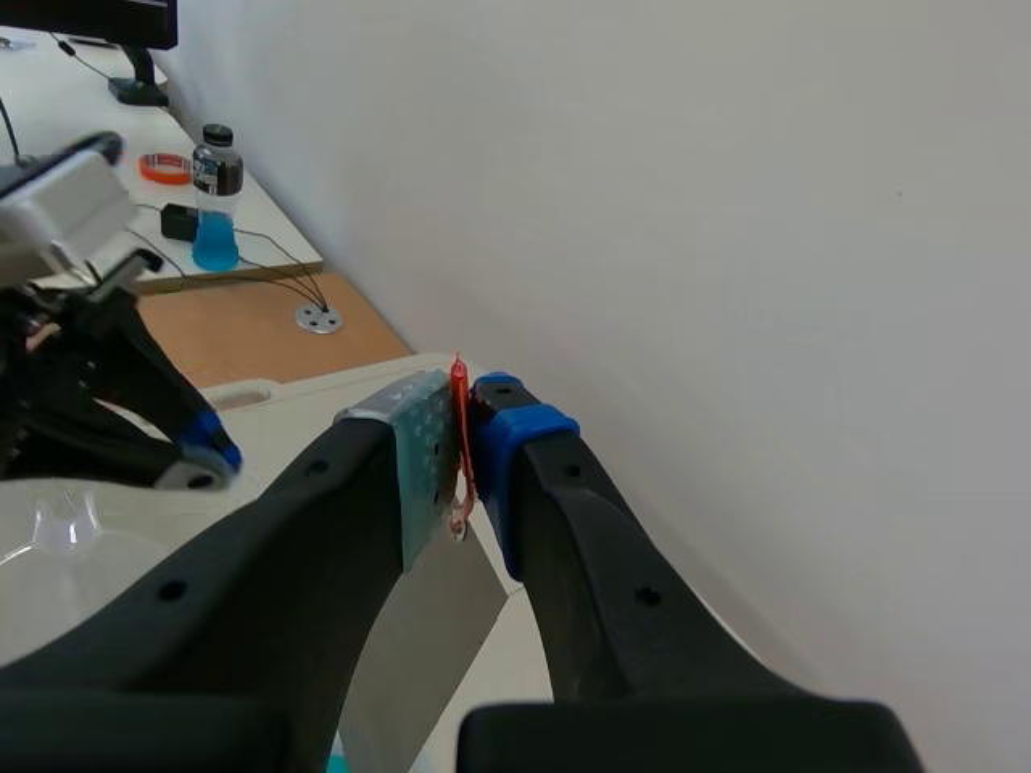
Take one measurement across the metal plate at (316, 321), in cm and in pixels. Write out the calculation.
Physical size ≈ 7.3 cm
Edge pixels: (295, 315), (342, 324)
Size in pixels = sqrt((342 - 295)^2 + (324 - 315)^2) = 48 px
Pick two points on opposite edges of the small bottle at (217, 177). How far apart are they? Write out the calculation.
Physical size ≈ 22.5 cm
Edge pixels: (217, 124), (217, 269)
Size in pixels = 269 - 124 = 145 px
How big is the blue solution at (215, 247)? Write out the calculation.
Physical size ≈ 8.8 cm
Edge pixels: (215, 213), (215, 269)
Size in pixels = 269 - 213 = 56 px
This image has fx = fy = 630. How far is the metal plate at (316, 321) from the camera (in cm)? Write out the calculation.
Depth = focal length * physical size / size in pixels = 630 * 7.3 / 48 = 95.8 cm
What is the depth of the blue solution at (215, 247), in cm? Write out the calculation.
Depth = focal length * physical size / size in pixels = 630 * 8.8 / 56 = 99.0 cm
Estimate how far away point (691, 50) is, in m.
0.56
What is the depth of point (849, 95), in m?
0.48
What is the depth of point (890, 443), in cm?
51.9
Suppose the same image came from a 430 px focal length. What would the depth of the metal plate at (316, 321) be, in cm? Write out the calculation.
Depth = focal length * physical size / size in pixels = 430 * 7.3 / 48 = 65.4 cm
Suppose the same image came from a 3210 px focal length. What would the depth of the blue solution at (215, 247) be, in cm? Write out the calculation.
Depth = focal length * physical size / size in pixels = 3210 * 8.8 / 56 = 504.4 cm
